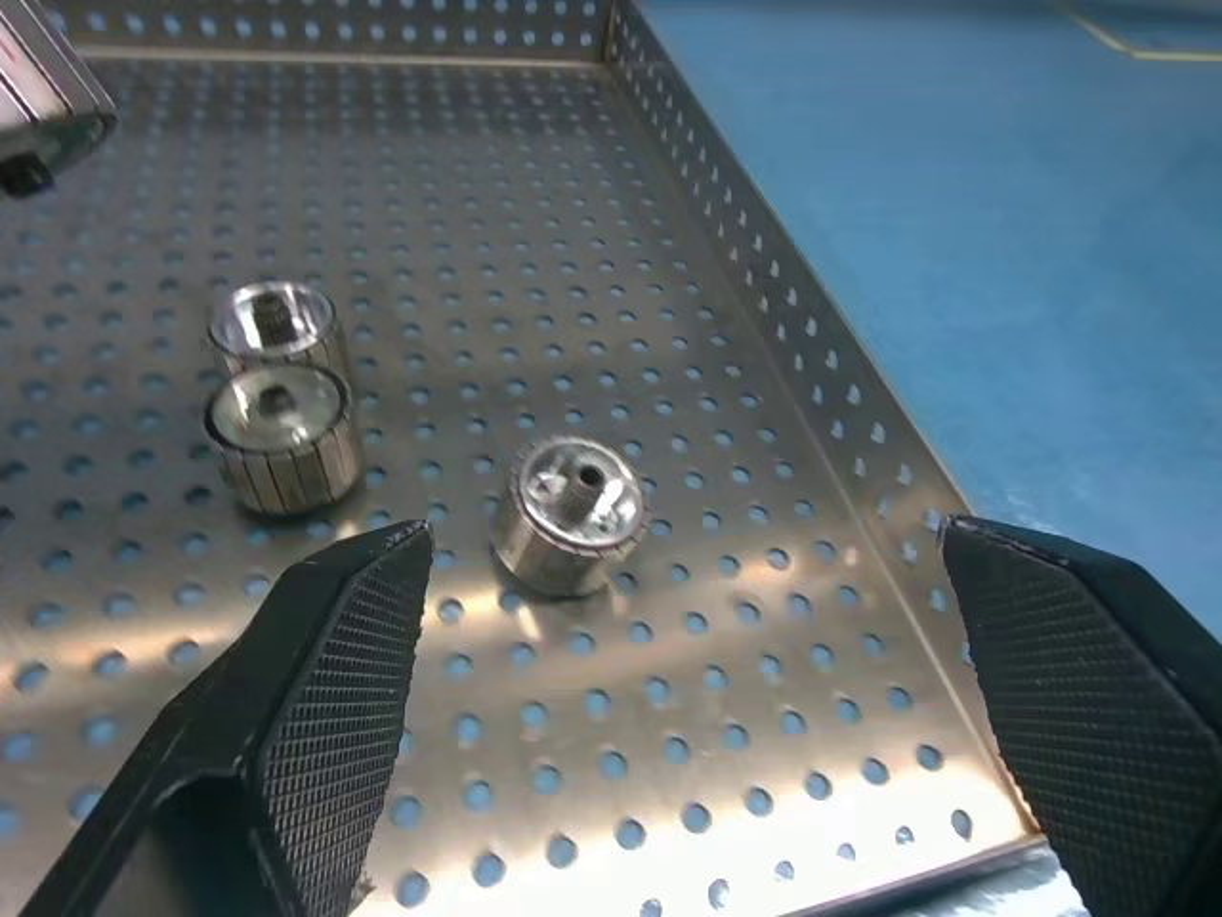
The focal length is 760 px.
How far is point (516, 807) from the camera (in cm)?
19.6
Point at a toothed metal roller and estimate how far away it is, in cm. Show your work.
Pixel: (569, 514)
Edges: (533, 589), (604, 447)
Span in the image = sqrt((604 - 533)^2 + (589 - 447)^2) = 159 px
Physical span: about 4.9 cm
Depth = focal length * physical span / span in the image = 760 * 4.9 / 159 = 23.4 cm
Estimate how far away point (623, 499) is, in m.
0.23
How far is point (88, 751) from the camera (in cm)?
18.9
